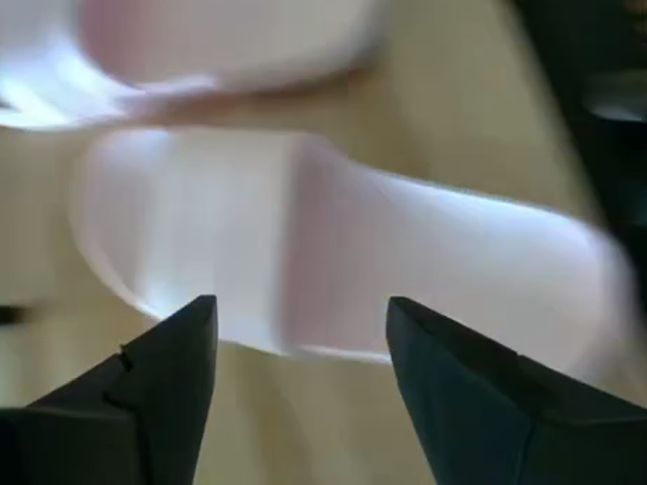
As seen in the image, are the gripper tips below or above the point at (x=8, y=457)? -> Above.
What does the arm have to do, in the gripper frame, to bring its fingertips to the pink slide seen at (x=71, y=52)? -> Left by 12.2cm, then up by 6.5cm, then forward by 18.7cm.
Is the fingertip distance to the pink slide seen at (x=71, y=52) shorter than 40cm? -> Yes.
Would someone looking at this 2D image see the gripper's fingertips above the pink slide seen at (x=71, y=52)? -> No.
